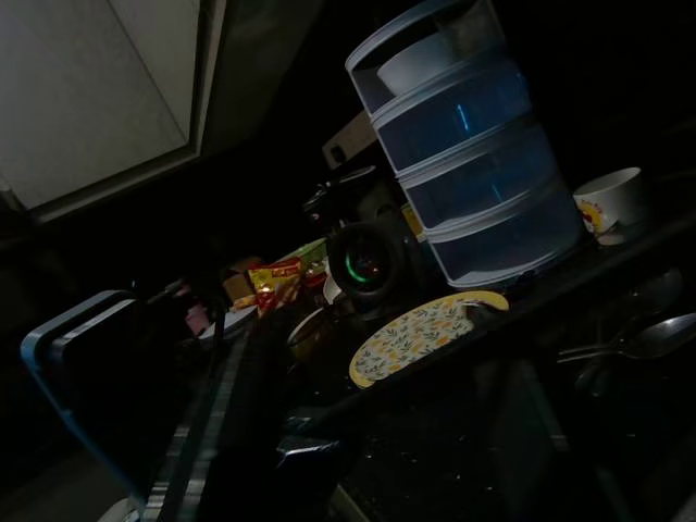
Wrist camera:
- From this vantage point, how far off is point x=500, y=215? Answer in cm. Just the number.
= 58.2
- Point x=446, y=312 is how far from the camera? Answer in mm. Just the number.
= 567
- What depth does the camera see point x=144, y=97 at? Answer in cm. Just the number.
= 104.3
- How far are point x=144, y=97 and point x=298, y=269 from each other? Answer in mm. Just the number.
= 565
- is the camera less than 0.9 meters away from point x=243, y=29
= yep
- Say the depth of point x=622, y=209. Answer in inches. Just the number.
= 20.9
